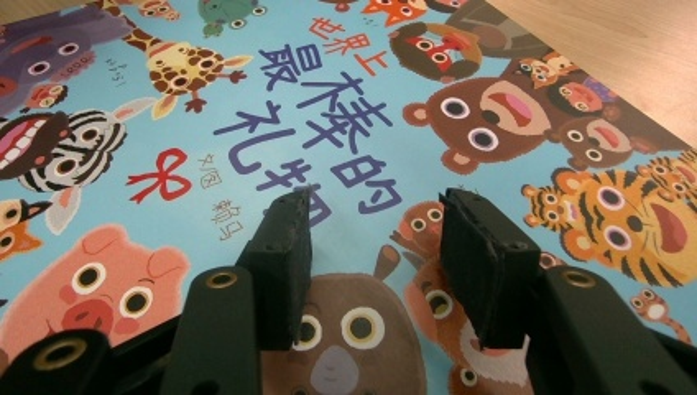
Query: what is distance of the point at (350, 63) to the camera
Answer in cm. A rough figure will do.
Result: 16 cm
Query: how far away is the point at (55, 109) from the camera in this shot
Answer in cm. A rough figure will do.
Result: 15 cm
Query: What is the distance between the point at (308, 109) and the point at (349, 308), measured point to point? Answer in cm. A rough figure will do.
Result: 8 cm
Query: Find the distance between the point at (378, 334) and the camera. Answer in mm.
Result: 98 mm
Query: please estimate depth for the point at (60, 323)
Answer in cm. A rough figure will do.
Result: 10 cm
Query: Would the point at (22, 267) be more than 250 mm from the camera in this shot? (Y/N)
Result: N
